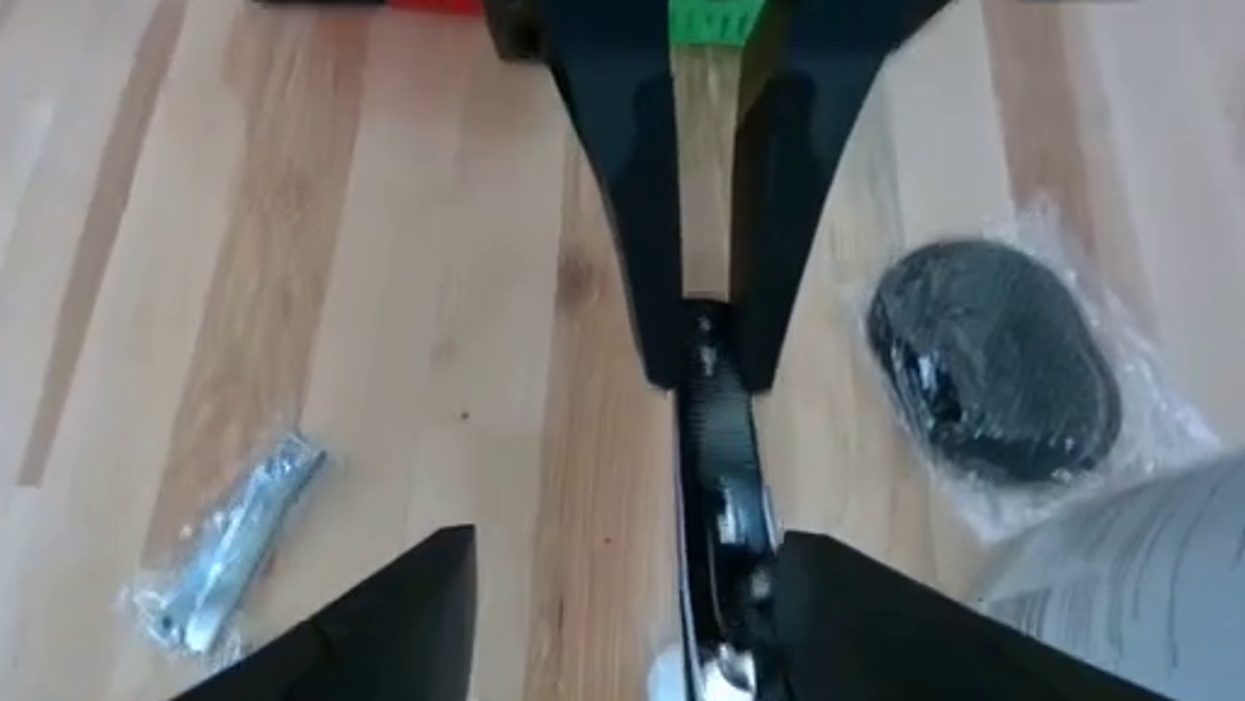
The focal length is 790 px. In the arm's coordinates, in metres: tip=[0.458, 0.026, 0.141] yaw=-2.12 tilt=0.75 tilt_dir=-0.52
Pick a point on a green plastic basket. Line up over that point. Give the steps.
Green plastic basket: at (709, 18)
Spot straight below the gripper: (603, 661)
Gap right in the image ≈ 0.049 m
Gap up in the image ≈ 0.244 m
Image right, in the arm's axes = (cos(yaw), sin(yaw)) = (cos(-2.12), sin(-2.12)) = (-0.522, -0.853)
Image up, in the arm's axes = (-sin(yaw), cos(yaw)) = (0.853, -0.522)
Move = gap right × image right + gap up × image up = 0.049 × (-0.522, -0.853) + 0.244 × (0.853, -0.522) = (0.183, -0.169) m
Target = tip + move = (0.458, 0.026) + (0.183, -0.169) = (0.641, -0.143) m
Distance to move = √(0.183² + (-0.169)²) = 0.249 m
Already lined up (within 0.02 m)? 0.249 ≥ 0.02, so no
